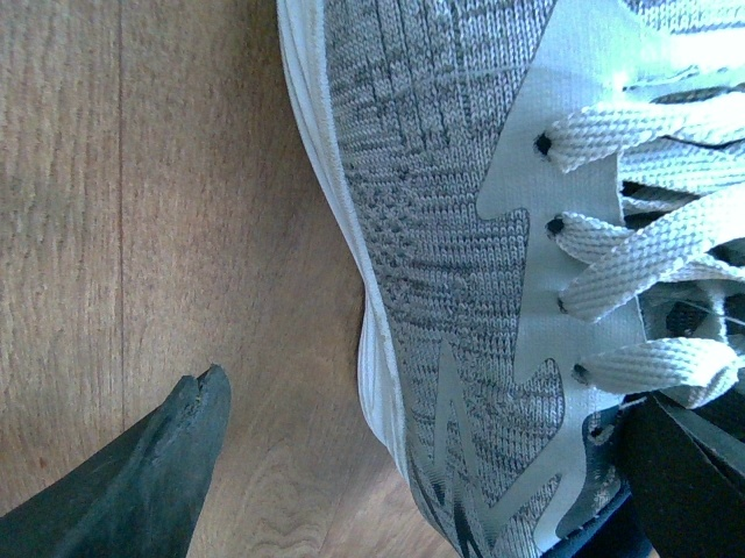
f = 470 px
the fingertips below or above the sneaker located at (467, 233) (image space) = below
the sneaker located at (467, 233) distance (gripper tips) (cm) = 4
